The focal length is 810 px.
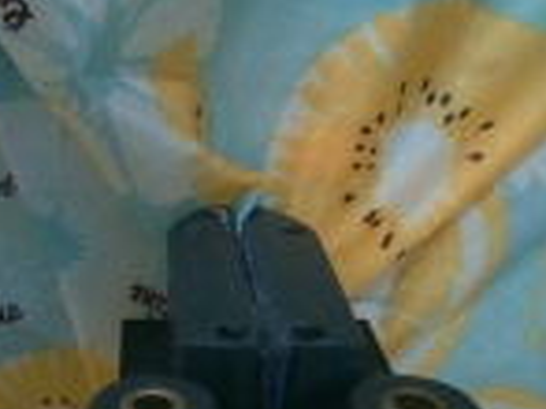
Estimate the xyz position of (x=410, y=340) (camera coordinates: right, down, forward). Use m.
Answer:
(0.020, 0.020, 0.124)

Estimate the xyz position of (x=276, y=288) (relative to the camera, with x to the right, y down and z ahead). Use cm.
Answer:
(0.0, 0.9, 9.1)

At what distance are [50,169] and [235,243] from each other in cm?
4.3

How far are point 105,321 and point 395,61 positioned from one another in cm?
6.6

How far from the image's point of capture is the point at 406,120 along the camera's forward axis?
14.0 cm

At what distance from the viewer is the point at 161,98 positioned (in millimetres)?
116

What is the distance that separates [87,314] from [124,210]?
2.2cm

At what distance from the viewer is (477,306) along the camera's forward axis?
0.13 metres

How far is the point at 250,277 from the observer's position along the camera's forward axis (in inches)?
3.79

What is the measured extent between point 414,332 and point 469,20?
0.06 meters

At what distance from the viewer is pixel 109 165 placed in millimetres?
117

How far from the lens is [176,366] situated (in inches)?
3.15

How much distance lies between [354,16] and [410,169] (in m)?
0.03

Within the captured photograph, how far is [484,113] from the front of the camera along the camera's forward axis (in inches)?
5.54

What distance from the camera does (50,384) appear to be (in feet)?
0.46

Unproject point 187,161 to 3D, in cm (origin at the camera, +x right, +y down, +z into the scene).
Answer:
(-1.2, -0.6, 11.4)

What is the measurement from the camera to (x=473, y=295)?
0.13 meters
